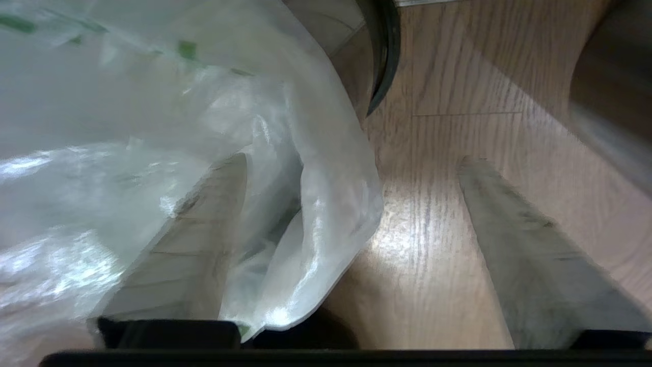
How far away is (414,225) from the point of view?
1.655 ft

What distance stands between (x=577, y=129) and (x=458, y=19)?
19.3 cm

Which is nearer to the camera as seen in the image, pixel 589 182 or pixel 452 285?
pixel 589 182

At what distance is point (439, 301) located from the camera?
0.57m

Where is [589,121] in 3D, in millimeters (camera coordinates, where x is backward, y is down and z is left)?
(-365, -73, -294)

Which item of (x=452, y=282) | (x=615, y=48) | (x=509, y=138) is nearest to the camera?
(x=615, y=48)

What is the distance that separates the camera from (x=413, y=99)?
412 millimetres

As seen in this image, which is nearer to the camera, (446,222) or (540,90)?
(540,90)

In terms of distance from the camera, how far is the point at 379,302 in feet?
2.00

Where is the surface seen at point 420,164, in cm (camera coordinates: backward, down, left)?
(-45.3, -3.0, -12.8)

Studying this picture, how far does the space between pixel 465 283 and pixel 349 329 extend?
256 mm

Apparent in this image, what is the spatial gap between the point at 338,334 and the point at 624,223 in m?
0.50

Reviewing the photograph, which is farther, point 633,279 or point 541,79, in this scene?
point 633,279

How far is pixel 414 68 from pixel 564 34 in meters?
0.15

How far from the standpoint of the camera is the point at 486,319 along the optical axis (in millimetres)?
569

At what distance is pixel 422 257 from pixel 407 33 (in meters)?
0.34

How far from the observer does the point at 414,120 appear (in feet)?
1.39

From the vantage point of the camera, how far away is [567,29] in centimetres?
34.0

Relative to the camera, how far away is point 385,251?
1.781 ft

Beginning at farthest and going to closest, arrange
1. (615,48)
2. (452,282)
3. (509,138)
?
(452,282)
(509,138)
(615,48)

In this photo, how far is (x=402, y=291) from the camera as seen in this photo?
1.912 feet

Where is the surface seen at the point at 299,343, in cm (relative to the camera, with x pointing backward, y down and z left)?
(-55.6, 26.4, 4.7)

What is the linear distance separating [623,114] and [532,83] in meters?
0.10
